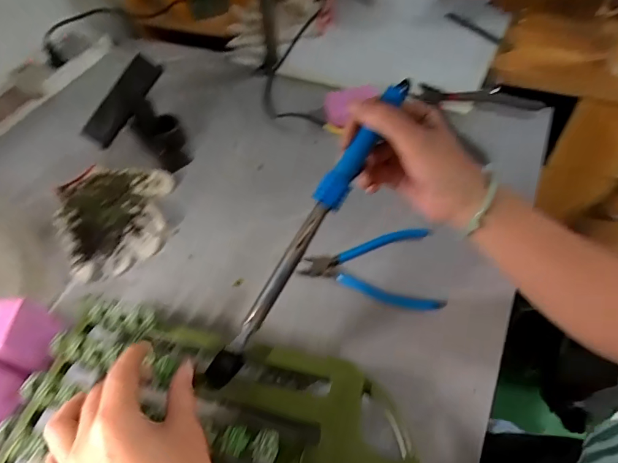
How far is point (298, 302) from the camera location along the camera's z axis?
0.443 metres

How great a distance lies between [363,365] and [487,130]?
1.294ft

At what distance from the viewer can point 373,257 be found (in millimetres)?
457

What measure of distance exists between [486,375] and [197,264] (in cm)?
33.2

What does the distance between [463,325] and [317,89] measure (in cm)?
46.2

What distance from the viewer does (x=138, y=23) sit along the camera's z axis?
937 millimetres

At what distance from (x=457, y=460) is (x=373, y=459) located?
0.091m

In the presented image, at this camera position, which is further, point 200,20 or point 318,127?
point 200,20

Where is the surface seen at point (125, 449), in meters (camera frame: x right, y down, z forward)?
(-0.103, 0.123, 0.230)

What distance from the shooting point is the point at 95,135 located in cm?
56.1

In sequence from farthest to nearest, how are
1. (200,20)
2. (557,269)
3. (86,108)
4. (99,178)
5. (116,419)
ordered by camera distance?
(200,20)
(86,108)
(99,178)
(557,269)
(116,419)

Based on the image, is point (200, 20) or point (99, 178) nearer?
point (99, 178)

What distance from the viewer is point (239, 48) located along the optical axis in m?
0.756

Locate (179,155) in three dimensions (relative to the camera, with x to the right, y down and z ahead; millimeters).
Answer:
(-191, -112, 604)

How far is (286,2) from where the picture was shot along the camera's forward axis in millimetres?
867

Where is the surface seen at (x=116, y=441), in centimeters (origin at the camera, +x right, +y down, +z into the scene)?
(-10.9, 11.9, 23.2)

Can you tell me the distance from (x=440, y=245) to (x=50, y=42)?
2.559 ft

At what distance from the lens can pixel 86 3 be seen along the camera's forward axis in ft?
2.677

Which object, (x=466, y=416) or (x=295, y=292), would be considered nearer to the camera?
(x=466, y=416)

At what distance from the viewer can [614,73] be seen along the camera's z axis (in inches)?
22.84

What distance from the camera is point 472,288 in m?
0.439

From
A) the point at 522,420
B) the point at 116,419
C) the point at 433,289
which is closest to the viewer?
the point at 116,419

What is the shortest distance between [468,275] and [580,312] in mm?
117
